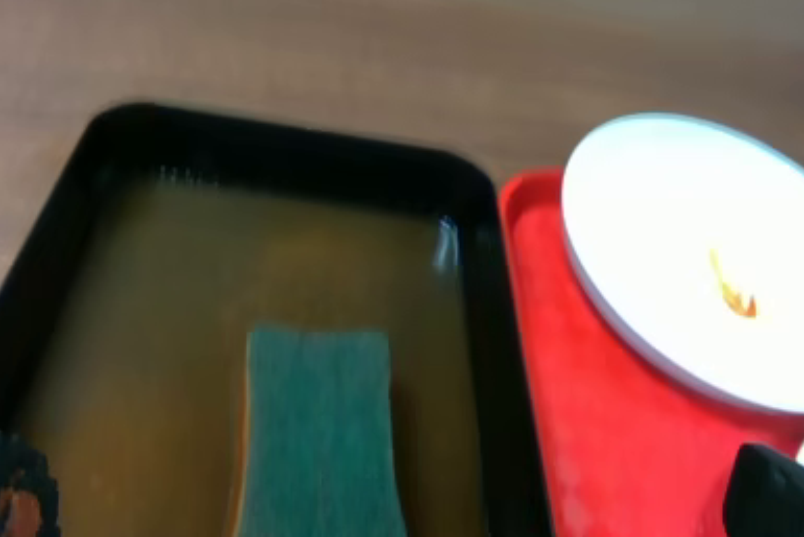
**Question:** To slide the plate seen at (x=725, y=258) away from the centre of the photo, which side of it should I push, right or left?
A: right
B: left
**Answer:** B

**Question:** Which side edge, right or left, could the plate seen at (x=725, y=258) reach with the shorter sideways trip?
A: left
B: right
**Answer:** B

